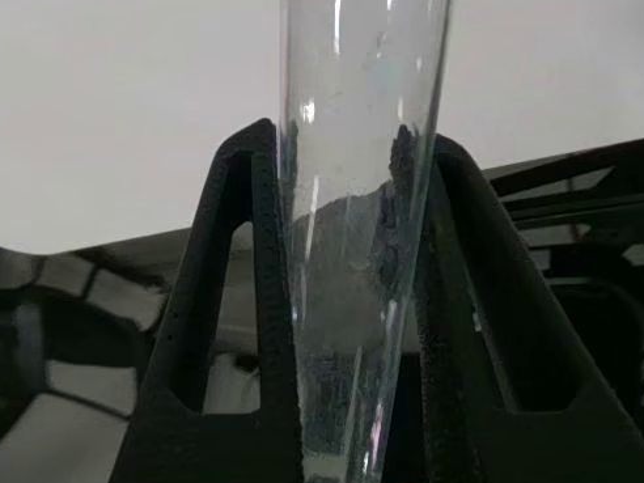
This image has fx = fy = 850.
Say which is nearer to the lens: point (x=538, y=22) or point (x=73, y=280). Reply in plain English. Comparing how far point (x=538, y=22) and point (x=73, y=280) are from the camera, the nearer is point (x=538, y=22).
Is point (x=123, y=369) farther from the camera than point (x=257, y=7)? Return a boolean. True
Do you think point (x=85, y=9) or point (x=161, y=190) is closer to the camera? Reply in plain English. Of point (x=161, y=190) and point (x=85, y=9), the one nearer the lens is point (x=85, y=9).
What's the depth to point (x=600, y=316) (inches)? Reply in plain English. The z-distance from the camera to point (x=600, y=316) is 15.0in.
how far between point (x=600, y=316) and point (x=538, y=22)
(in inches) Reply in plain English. Measured in 3D, the distance from point (x=600, y=316) to point (x=538, y=22) is 6.9in.
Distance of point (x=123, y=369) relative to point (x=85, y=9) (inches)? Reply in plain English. The 3D distance between point (x=85, y=9) and point (x=123, y=369) comes to 81.9in.
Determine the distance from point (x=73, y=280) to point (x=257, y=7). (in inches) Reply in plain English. The 3D distance between point (x=73, y=280) and point (x=257, y=7) comes to 93.0in.
